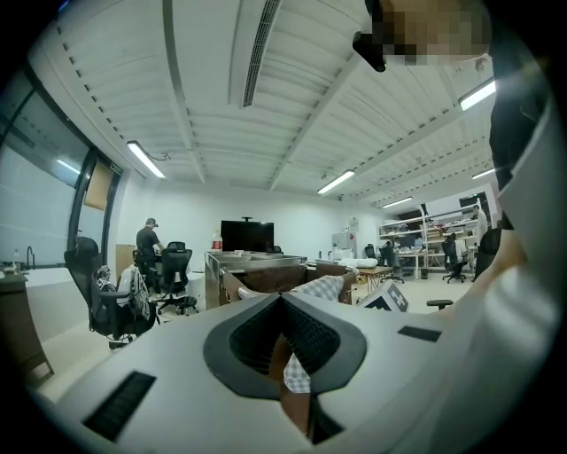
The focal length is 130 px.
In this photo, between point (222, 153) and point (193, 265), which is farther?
point (193, 265)

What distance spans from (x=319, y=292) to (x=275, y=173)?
10.885ft

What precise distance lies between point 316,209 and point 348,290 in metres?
3.966

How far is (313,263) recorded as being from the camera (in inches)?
25.82

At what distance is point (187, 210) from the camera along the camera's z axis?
9.721 ft

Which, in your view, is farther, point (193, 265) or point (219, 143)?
point (193, 265)

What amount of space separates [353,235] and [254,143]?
3.587 m

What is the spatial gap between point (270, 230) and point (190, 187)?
2415 millimetres

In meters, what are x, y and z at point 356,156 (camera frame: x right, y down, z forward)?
(1.619, -1.452, 2.471)

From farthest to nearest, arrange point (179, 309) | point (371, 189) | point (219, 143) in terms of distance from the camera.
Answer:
point (371, 189) > point (219, 143) > point (179, 309)

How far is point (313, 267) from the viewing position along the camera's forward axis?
639mm

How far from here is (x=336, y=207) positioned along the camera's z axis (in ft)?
14.565

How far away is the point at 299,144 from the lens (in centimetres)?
200.4

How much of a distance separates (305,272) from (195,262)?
322.7 centimetres

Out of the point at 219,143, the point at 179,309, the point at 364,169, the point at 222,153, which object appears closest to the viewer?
the point at 179,309

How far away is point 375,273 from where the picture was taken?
5.383ft

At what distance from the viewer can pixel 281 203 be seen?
12.540 feet

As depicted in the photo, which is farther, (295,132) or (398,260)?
(398,260)

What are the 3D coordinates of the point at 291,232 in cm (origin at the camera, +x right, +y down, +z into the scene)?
(28.1, 24.6, 376.6)

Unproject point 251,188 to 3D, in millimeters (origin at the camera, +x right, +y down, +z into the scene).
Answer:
(-833, -994, 3608)

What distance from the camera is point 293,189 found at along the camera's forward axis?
4016 millimetres

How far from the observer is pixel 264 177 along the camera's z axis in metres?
3.507

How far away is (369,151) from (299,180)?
191.2cm
